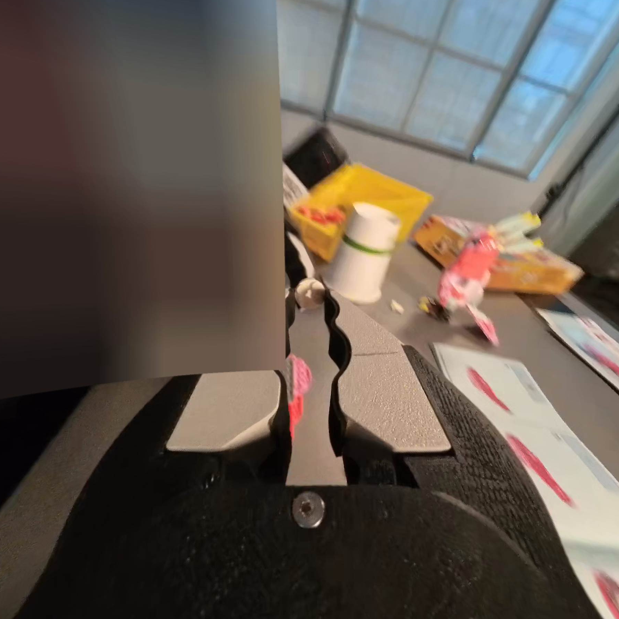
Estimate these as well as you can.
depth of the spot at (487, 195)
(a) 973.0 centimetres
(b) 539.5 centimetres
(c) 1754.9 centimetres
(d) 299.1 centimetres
d
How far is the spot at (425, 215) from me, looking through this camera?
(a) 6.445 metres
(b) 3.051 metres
b
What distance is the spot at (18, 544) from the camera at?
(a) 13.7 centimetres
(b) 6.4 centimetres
a
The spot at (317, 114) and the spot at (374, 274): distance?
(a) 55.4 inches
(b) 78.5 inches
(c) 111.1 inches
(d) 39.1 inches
c
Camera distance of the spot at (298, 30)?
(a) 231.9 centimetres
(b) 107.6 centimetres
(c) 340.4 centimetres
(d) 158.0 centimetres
a
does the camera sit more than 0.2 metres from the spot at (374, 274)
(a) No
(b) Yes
b
